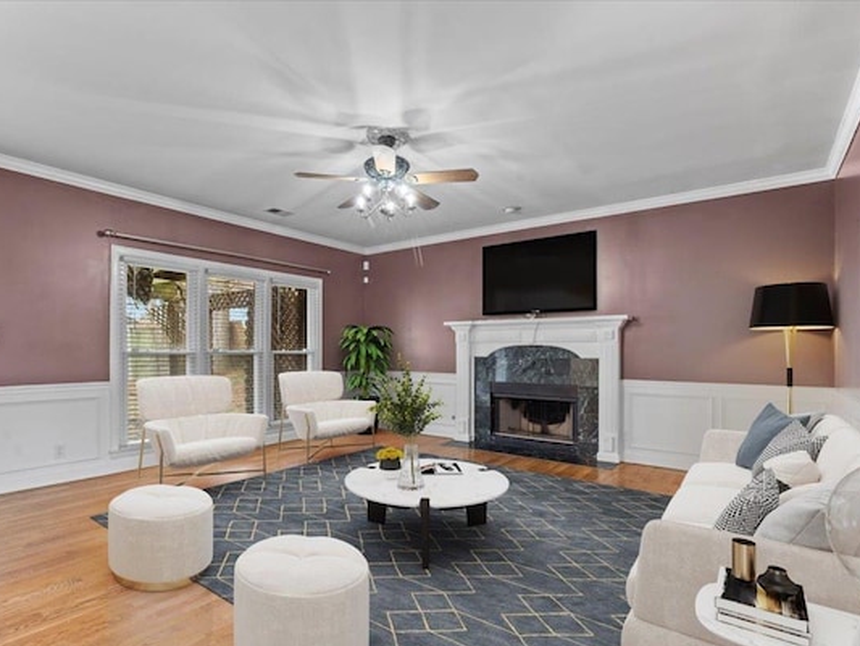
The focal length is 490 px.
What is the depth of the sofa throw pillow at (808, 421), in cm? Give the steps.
Edges: (792, 416), (824, 413)
Physical size: about 20.9 cm
Size in pixels = sqrt((824 - 792)^2 + (416 - 413)^2) = 32 px
Depth = focal length * physical size / size in pixels = 490 * 20.9 / 32 = 320.0 cm
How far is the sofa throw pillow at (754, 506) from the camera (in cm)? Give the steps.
Edges: (771, 472), (721, 530)
Physical size: about 26.0 cm
Size in pixels = sqrt((771 - 721)^2 + (530 - 472)^2) = 77 px
Depth = focal length * physical size / size in pixels = 490 * 26.0 / 77 = 165.5 cm
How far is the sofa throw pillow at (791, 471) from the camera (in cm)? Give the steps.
Edges: (763, 468), (810, 457)
Physical size: about 22.2 cm
Size in pixels = sqrt((810 - 763)^2 + (468 - 457)^2) = 48 px
Depth = focal length * physical size / size in pixels = 490 * 22.2 / 48 = 226.6 cm
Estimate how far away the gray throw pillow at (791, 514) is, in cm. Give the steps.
Edges: (753, 536), (827, 536)
Physical size: about 22.2 cm
Size in pixels = 827 - 753 = 74 px
Depth = focal length * physical size / size in pixels = 490 * 22.2 / 74 = 147.0 cm
